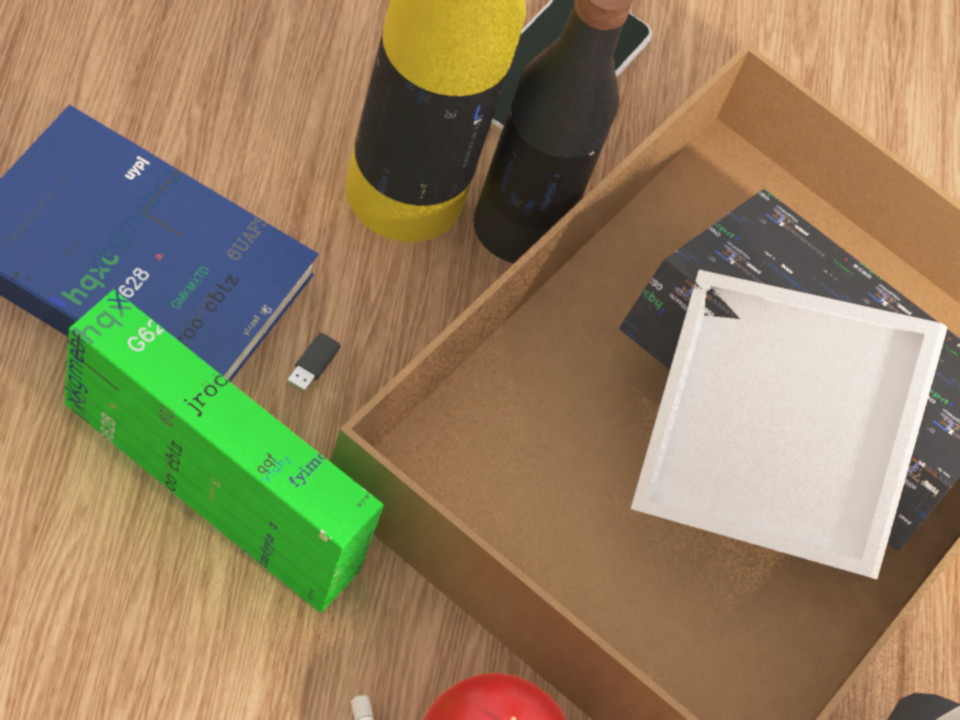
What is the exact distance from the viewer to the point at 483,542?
45.68 inches

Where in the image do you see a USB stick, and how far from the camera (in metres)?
[313,361], 1.275 metres

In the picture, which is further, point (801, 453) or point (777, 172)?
point (777, 172)

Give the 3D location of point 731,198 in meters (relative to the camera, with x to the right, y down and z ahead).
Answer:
(0.164, -0.105, 1.405)

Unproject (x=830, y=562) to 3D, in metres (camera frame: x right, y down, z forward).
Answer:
(0.188, 0.109, 1.158)

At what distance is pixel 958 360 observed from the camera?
1.299 m

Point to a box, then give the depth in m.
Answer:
(218, 451), 1.148 m

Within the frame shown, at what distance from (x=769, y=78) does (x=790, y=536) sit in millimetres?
343

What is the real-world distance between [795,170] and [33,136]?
0.492 meters

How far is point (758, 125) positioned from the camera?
1.415 meters

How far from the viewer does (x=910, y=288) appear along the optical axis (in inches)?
54.98

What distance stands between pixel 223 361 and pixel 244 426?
0.099 meters

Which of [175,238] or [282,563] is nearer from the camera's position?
[282,563]

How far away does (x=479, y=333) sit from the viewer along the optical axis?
4.213 feet

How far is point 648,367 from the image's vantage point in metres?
1.325

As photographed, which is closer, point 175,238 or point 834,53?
point 175,238

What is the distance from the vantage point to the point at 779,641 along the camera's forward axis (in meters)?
1.247

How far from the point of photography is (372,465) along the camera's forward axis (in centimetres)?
118.1

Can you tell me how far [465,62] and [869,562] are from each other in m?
0.350
